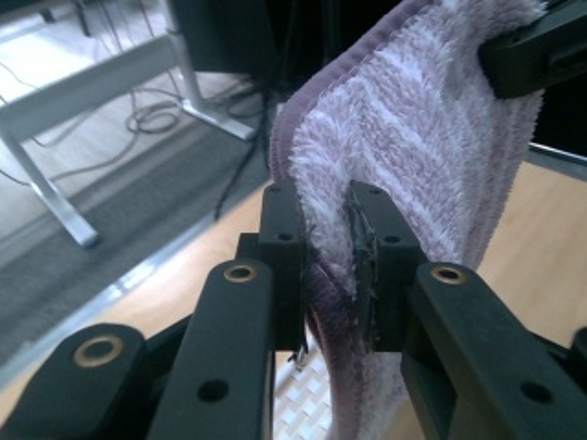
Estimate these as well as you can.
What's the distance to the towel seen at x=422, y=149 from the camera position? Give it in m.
0.12 m
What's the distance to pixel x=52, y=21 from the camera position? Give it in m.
2.87 m
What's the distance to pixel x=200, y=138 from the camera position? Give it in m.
1.78 m
